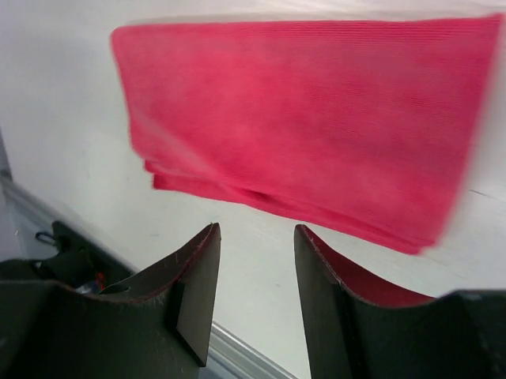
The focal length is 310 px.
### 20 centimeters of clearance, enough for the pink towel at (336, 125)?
yes

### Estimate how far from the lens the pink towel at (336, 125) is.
21.7 centimeters

